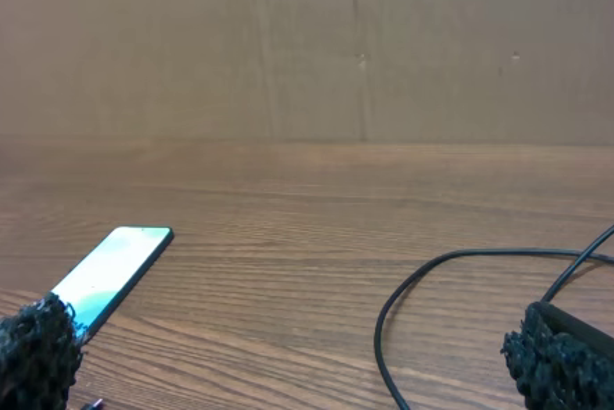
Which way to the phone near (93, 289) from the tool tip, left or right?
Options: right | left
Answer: left
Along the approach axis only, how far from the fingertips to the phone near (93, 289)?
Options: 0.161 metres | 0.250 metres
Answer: 0.250 metres
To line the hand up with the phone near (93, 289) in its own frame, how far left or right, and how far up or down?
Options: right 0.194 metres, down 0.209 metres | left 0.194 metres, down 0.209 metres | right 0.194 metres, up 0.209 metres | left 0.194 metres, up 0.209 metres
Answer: left 0.194 metres, down 0.209 metres
